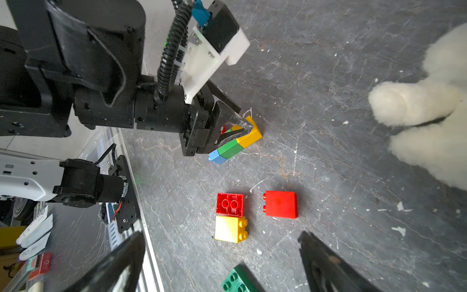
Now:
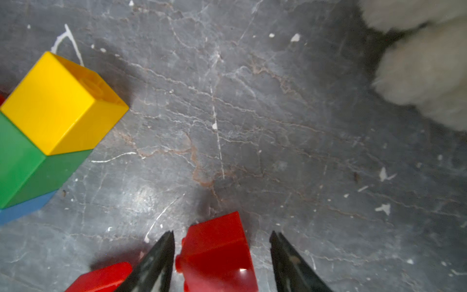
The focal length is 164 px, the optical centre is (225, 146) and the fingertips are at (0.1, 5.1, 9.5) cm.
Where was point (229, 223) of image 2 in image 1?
[289, 197]
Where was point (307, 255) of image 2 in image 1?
[333, 236]
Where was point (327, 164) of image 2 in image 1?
[356, 187]
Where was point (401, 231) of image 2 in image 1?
[416, 253]
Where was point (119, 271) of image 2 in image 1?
[235, 198]
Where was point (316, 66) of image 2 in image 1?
[356, 136]
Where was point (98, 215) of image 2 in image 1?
[236, 173]
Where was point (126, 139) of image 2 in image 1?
[257, 148]
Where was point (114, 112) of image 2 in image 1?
[257, 136]
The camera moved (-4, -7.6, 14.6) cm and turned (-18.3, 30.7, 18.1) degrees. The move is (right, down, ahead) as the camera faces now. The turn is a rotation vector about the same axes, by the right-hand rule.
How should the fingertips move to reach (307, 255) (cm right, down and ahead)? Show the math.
Same point in image 1: (333, 236)
Lens distortion: small
Corrected for the turn = (333, 236) rotated by (18.3, -30.7, -18.1) degrees = (239, 151)
Parallax in y = 151 - 255 = -104 px
Pixels from centre = 151 - 146 = 5 px
Depth = (focal length * move down - pixels from centre * move ahead) / parallax = (164 * (-7.6) - 5 * 14.6) / (-104) = (-1246.4 - 73) / (-104) = -1319.4 / (-104) = 12.7 cm
Right of the camera ~ 6.4 cm
Down from the camera ~ 7.9 cm
From the fingertips = (right, down, depth) - fingertips = (6.4, 7.9, 12.7) - (0.1, 5.1, 9.5) = (6.3, 2.8, 3.2) cm
Between the fingers? no
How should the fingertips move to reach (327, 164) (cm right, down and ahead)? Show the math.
Same point in image 1: (356, 187)
Lens distortion: small
Corrected for the turn = (356, 187) rotated by (18.3, -30.7, -18.1) degrees = (246, 109)
Parallax in x = 246 - 327 = -81 px
Pixels from centre = 246 - 225 = 21 px
Depth = (focal length * move right - pixels from centre * move ahead) / parallax = (164 * (-4) - 21 * 14.6) / (-81) = (-656 - 306.6) / (-81) = -962.6 / (-81) = 11.9 cm
Right of the camera = (x - centre x) * depth / focal length = (327 - 225) * 11.9 / 164 = 7.4 cm
Down from the camera = (y - centre y) * depth / focal length = (164 - 146) * 11.9 / 164 = 1.3 cm
From the fingertips = (right, down, depth) - fingertips = (7.4, 1.3, 11.9) - (0.1, 5.1, 9.5) = (7.3, -3.8, 2.4) cm
Between the fingers? no
